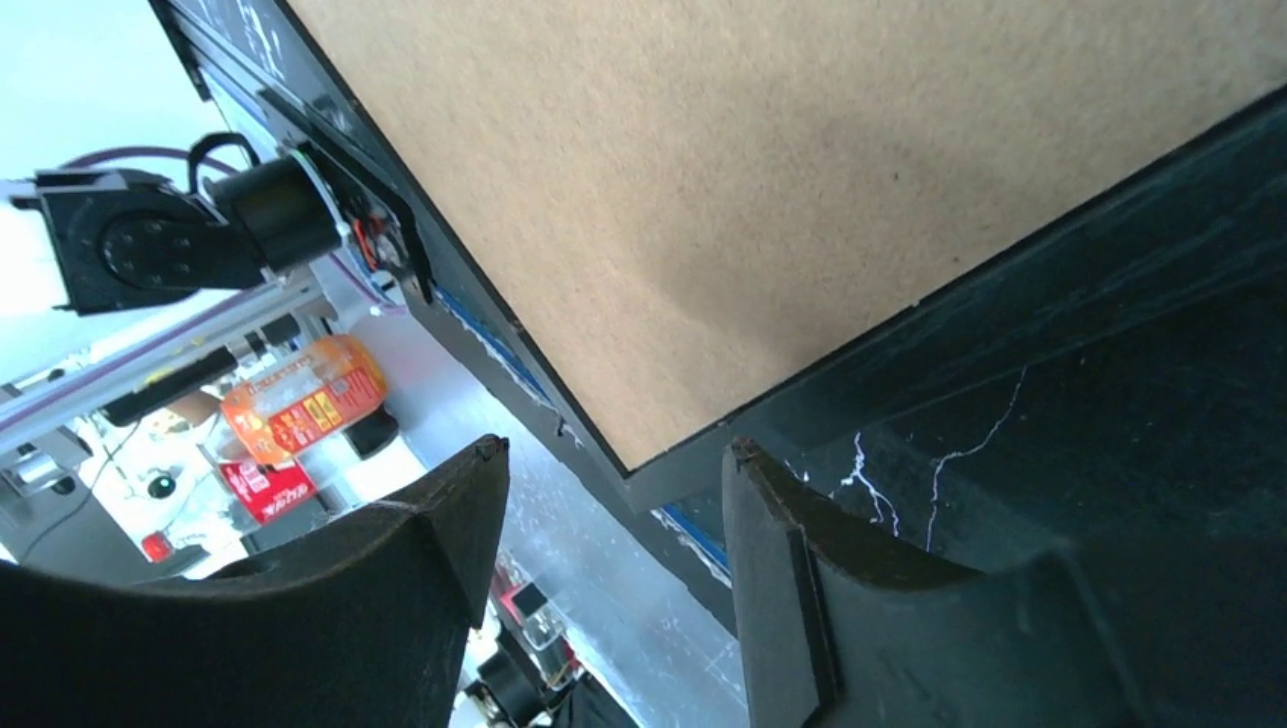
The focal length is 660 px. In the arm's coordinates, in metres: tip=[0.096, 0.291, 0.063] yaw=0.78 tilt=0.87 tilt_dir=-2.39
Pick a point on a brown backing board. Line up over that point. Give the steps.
Brown backing board: pixel (717, 178)
Where the gripper would land: (742, 356)
Offset right in the image ≈ -0.014 m
Offset up in the image ≈ 0.046 m
Image right, in the arm's axes = (cos(yaw), sin(yaw)) = (cos(0.78), sin(0.78)) = (0.711, 0.703)
Image up, in the arm's axes = (-sin(yaw), cos(yaw)) = (-0.703, 0.711)
Move = offset right · image right + offset up · image up = -0.014 · (0.711, 0.703) + 0.046 · (-0.703, 0.711) = (-0.042, 0.023) m
Target = tip + move = (0.096, 0.291) + (-0.042, 0.023) = (0.054, 0.314) m
Length of the move = √((-0.042)² + 0.023²) = 0.048 m
Lined up to begin with (within 0.02 m)? 0.048 ≥ 0.02, so no
